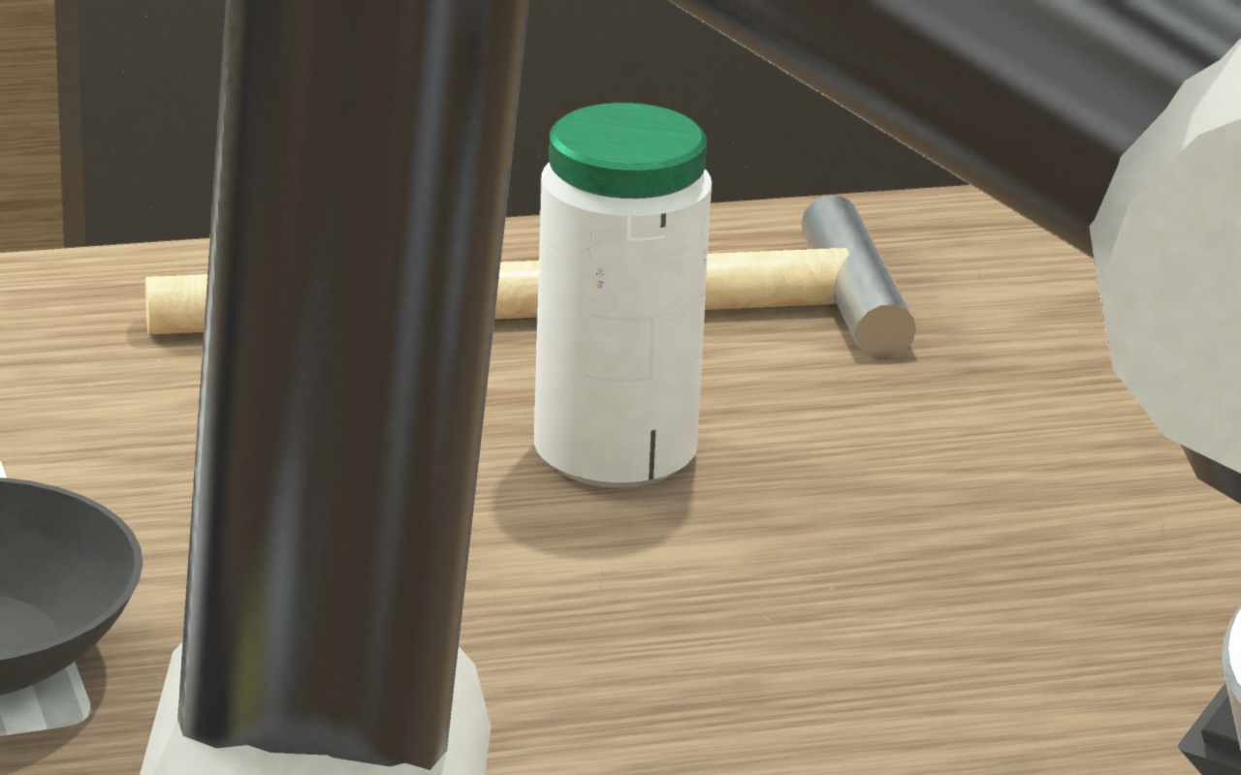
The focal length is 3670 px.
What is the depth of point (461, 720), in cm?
104.7
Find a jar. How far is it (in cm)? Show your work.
Pixel: (621, 294)
Edge pixels: (610, 486), (630, 103)
Span in the image = √((630 − 610)² + (486 − 103)²) = 384 px
Real span ≈ 15.3 cm
Distance from the camera = focal length × real span ÷ span in the image = 3670 × 15.3 ÷ 384 = 146.2 cm
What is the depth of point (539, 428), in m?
1.475
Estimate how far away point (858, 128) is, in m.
2.773
